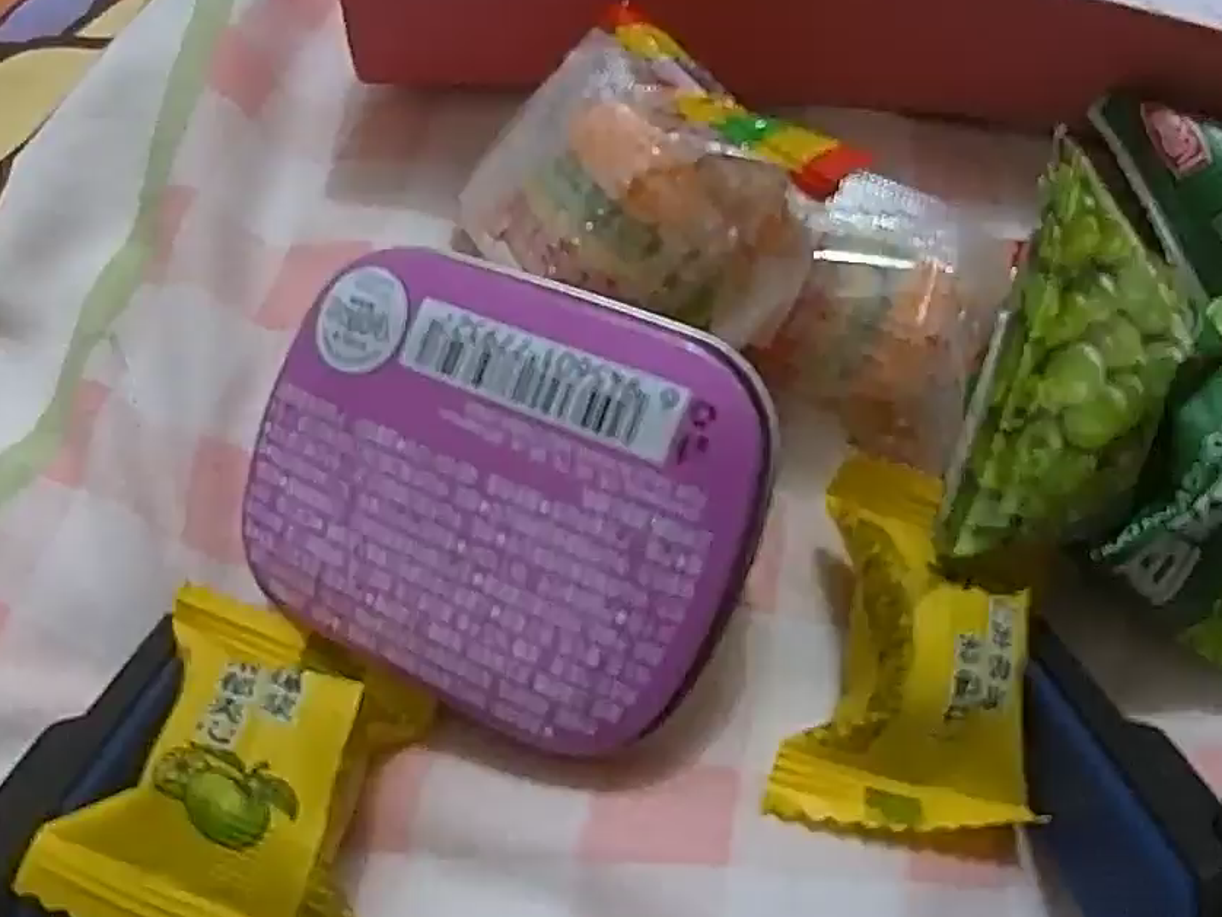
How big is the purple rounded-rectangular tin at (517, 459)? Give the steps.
Real size: about 4.5 cm
Edge pixels: (433, 688), (580, 292)
Size in the image = sqrt((580 - 433)^2 + (688 - 292)^2) = 422 px
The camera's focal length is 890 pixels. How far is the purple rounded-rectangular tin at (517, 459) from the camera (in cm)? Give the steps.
Distance from the camera = focal length * real size / size in the image = 890 * 4.5 / 422 = 9.5 cm
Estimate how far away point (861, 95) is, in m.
0.149
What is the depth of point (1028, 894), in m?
0.073
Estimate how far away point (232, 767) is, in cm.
7.5
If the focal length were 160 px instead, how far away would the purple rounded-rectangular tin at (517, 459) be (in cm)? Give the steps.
Distance from the camera = focal length * real size / size in the image = 160 * 4.5 / 422 = 1.7 cm
